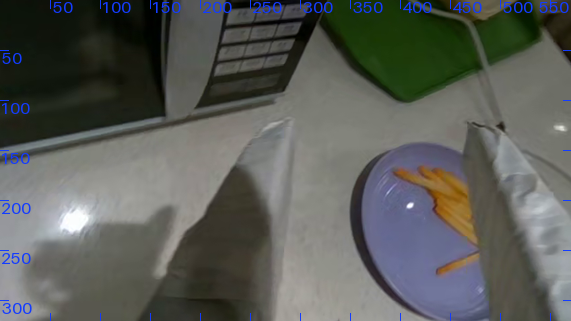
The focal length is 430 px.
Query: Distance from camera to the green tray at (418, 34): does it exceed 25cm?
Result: Yes
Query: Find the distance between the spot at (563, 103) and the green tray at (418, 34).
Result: 25.4cm
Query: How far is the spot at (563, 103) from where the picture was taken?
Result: 61.0cm
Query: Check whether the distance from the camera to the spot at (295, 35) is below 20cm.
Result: No
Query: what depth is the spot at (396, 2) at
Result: 60.5cm
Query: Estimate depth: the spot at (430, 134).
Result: 51.6cm
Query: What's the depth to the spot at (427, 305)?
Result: 40.9cm
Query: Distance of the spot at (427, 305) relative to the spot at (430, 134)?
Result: 20.7cm
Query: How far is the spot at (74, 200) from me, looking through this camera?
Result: 38.2cm
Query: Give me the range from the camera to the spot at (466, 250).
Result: 45.4cm
